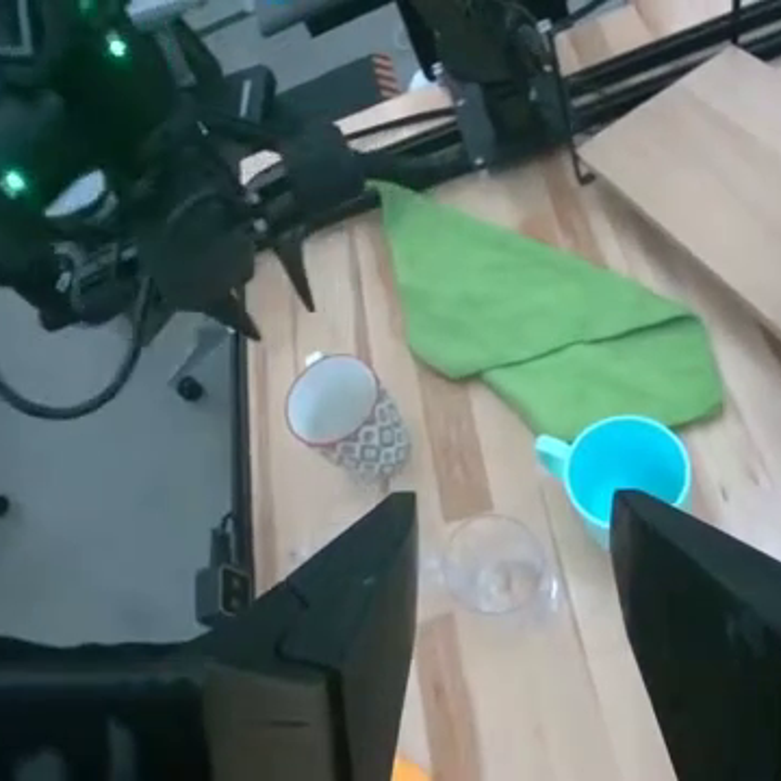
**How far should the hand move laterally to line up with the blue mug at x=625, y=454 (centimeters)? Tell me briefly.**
I'd say 12.4cm to the right.

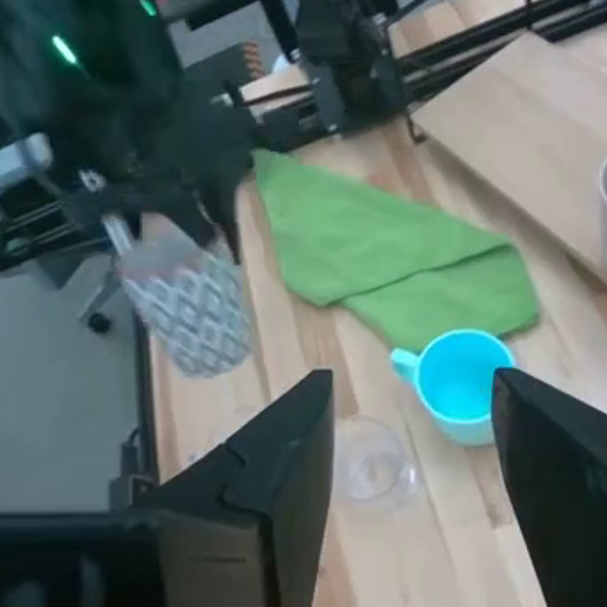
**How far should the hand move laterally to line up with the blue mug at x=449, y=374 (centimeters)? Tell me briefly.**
I'd say 7.4cm to the right.

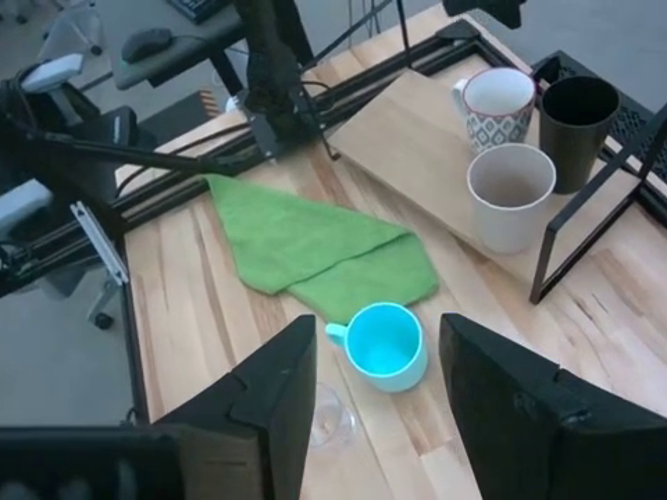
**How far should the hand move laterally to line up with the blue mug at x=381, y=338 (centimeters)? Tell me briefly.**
I'd say 4.5cm to the right.

